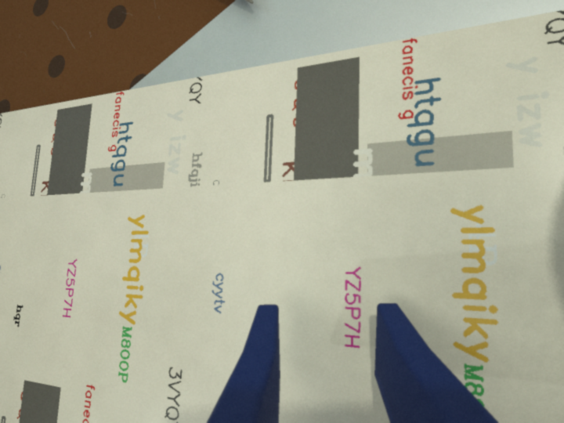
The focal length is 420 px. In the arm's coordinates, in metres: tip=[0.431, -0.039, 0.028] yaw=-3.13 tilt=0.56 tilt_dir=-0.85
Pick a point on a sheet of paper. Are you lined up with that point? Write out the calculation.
Sheet of paper: at (294, 224)
Where the gripper would land: (341, 335)
Error right in the picture ≈ -0.017 m
Error up in the picture ≈ 0.037 m
Picture right, in the arm's axes = (cos(yaw), sin(yaw)) = (cos(-3.13), sin(-3.13)) = (-1.000, -0.012)
Picture up, in the arm's axes = (-sin(yaw), cos(yaw)) = (0.012, -1.000)
Move = error right × picture right + error up × picture up = -0.017 × (-1.000, -0.012) + 0.037 × (0.012, -1.000) = (0.017, -0.037) m
Goal = tip + move = (0.431, -0.039) + (0.017, -0.037) = (0.448, -0.076) m
Distance to move = √(0.017² + (-0.037)²) = 0.041 m
Lined up (within 0.02 m)? 0.041 ≥ 0.02, so no
